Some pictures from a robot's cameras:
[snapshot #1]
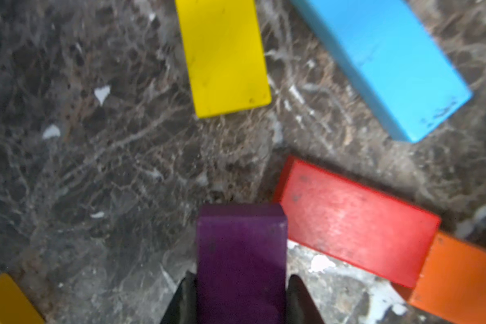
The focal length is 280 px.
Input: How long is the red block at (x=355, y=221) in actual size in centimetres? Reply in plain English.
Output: Maybe 6.2 centimetres.
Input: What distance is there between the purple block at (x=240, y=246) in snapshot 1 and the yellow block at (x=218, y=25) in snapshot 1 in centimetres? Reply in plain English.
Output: Roughly 7.5 centimetres.
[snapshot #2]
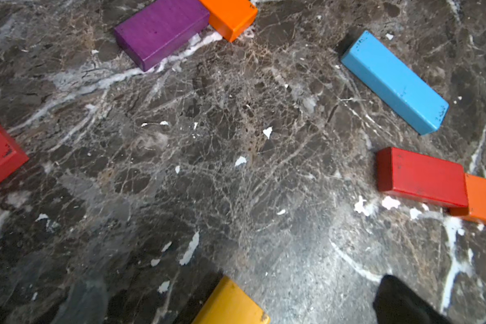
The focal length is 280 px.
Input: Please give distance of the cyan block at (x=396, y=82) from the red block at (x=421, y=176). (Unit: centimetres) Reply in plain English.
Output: It comes to 6.8 centimetres.
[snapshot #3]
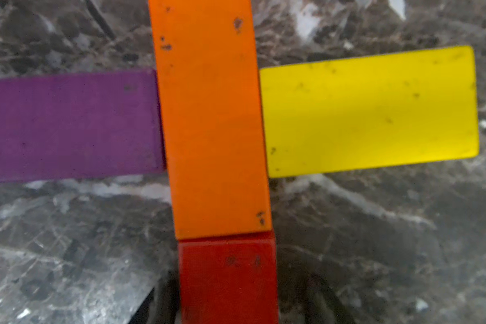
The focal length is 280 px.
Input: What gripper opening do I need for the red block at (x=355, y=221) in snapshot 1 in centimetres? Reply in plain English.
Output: It measures about 2.9 centimetres.
